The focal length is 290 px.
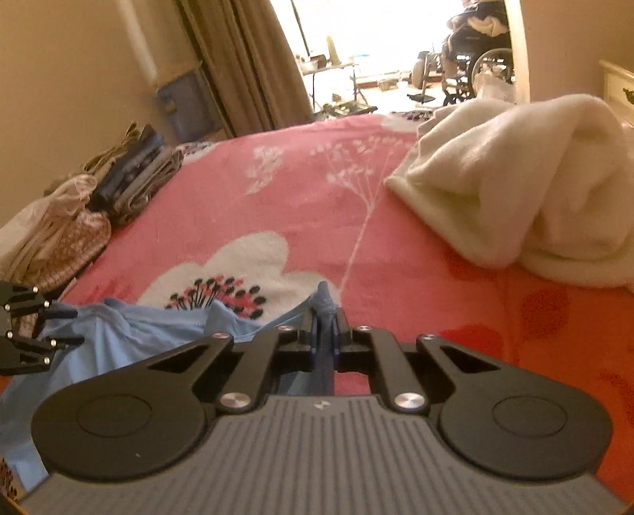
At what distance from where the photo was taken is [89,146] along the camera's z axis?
1.039 m

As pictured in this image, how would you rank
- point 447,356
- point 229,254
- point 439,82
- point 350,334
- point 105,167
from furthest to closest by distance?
point 439,82, point 105,167, point 229,254, point 350,334, point 447,356

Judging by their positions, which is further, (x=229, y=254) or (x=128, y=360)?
(x=229, y=254)

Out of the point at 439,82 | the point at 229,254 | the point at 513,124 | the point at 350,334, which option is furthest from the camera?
the point at 439,82

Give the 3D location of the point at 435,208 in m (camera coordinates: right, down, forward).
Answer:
(0.110, -0.040, 0.260)

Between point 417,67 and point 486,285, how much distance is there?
6.676 feet

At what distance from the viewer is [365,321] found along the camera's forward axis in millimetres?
208

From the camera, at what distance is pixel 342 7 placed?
6.098 ft

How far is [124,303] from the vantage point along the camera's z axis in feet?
0.983

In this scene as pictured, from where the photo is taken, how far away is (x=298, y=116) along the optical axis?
1454mm

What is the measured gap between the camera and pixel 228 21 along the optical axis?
1.106m

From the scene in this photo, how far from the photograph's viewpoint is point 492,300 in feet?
0.619

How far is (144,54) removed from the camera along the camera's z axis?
3.958 ft

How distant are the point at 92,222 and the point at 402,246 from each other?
0.508 meters

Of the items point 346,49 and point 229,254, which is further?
point 346,49

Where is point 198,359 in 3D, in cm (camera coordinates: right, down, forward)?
(-3.4, 3.1, 7.4)

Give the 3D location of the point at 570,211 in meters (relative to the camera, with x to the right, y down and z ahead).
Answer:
(0.184, -0.029, 0.157)

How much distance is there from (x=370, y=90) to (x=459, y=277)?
8.099ft

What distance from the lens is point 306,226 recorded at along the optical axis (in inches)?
12.40

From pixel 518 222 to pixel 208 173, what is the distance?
51.5 centimetres

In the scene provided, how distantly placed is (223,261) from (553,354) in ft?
1.025

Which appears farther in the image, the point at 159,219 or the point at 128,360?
the point at 159,219

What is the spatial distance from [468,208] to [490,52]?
1597mm
